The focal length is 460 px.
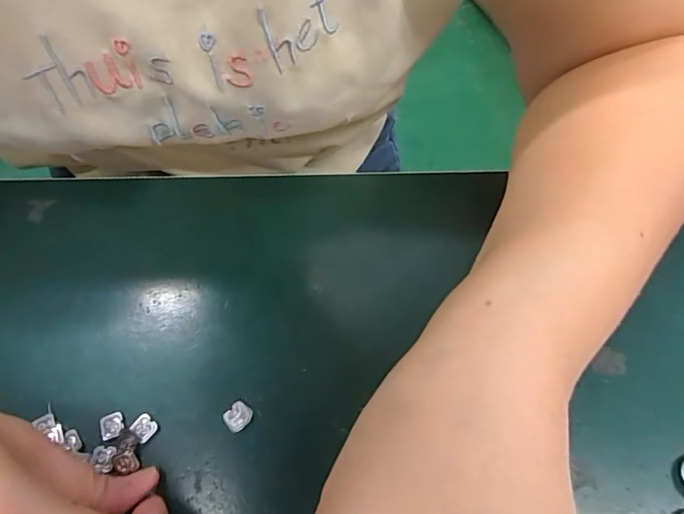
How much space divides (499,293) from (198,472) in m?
0.15

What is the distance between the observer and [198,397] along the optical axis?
0.21 metres

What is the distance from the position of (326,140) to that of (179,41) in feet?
0.42

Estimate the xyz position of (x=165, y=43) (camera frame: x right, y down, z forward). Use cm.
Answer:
(-8.1, -9.7, 20.3)

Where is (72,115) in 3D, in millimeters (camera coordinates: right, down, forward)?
(-133, -70, 216)

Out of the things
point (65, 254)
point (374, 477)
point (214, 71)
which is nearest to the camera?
point (374, 477)

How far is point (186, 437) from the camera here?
198 mm

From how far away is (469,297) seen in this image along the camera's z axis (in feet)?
0.41

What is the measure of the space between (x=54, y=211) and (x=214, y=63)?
0.13m

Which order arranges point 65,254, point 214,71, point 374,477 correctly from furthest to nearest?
point 65,254 > point 214,71 > point 374,477

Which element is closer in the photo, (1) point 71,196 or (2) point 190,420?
(2) point 190,420

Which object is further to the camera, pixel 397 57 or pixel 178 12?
pixel 397 57

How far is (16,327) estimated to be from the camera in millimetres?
221

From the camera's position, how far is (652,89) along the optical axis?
0.634ft

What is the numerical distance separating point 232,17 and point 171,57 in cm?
3.9

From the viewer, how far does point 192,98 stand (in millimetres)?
225

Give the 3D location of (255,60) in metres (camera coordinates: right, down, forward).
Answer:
(-0.039, -0.087, 0.202)

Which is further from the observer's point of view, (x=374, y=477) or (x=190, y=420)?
(x=190, y=420)

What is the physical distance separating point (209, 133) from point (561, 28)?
186 millimetres

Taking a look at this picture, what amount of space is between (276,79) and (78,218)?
137 mm

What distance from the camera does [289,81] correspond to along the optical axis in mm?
218

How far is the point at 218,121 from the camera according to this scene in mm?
239

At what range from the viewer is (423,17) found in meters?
0.24
